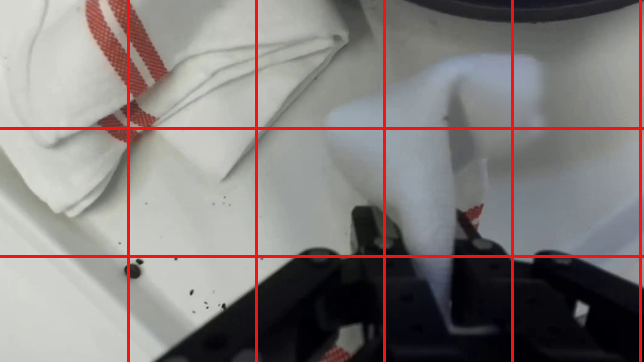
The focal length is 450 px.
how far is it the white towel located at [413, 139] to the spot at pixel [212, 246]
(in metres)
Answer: 0.189
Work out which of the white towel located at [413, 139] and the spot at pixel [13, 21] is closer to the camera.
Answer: white towel located at [413, 139]
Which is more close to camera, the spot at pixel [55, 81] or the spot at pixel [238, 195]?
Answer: spot at pixel [55, 81]
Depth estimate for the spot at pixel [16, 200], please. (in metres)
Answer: 0.269
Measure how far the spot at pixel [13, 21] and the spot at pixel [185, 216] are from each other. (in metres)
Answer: 0.147
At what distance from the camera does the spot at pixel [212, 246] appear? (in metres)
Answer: 0.293
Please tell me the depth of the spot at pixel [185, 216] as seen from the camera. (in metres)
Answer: 0.288
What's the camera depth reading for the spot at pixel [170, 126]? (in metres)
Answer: 0.268
